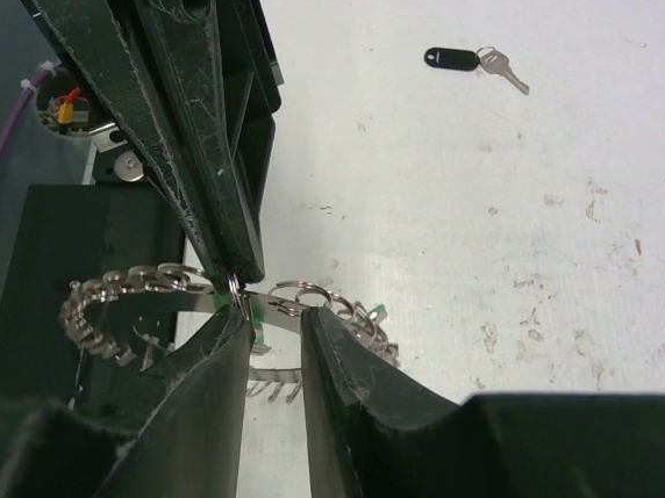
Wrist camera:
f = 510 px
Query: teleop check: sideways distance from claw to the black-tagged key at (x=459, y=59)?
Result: Right by 6.3 inches
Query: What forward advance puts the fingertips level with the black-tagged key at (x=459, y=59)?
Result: Approx. 13.3 inches
